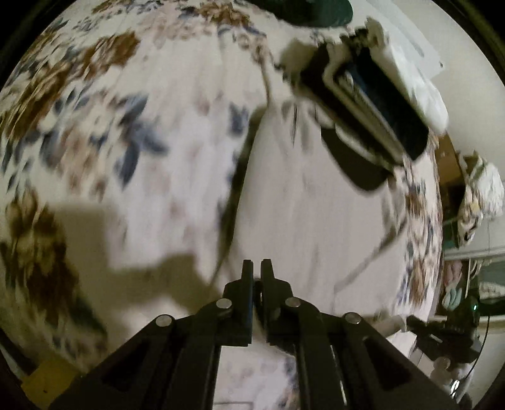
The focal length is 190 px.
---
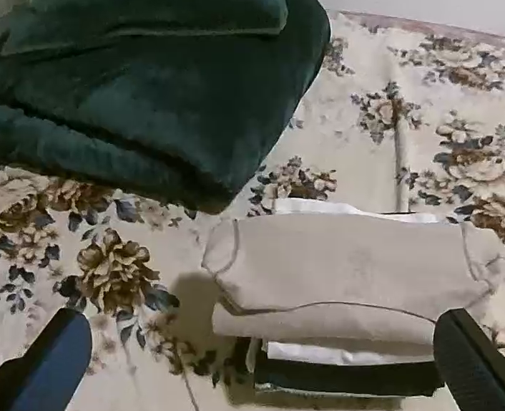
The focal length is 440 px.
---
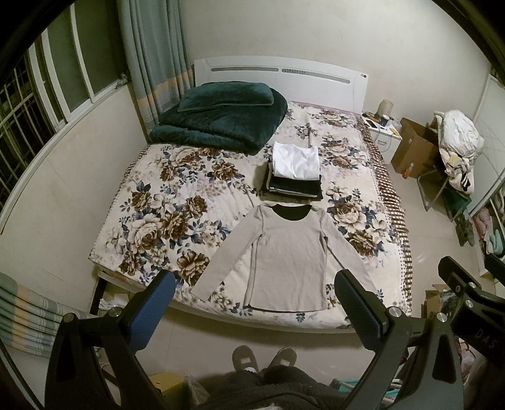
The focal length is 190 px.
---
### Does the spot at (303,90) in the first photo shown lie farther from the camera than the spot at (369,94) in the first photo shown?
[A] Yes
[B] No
[A]

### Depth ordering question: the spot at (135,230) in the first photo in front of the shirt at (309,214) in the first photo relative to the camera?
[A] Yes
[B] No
[A]

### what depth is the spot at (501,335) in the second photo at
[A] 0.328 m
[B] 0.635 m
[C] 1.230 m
[B]

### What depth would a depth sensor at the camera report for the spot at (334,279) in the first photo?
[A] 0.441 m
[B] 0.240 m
[B]

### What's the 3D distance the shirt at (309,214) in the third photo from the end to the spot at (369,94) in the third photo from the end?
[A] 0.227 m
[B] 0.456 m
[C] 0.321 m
[A]

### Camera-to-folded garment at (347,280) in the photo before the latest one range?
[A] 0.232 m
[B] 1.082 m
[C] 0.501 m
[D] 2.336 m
[C]

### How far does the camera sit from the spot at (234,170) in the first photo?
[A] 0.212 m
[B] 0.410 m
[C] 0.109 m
[A]

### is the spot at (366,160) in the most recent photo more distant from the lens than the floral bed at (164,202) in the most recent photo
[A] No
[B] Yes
[B]

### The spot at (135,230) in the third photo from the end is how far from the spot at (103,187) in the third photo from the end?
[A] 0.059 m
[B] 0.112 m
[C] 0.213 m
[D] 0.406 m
[A]

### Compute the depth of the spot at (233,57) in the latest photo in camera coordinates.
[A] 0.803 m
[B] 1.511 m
[B]

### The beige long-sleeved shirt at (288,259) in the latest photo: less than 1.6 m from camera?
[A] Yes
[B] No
[A]

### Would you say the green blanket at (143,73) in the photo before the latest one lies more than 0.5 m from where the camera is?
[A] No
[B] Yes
[B]

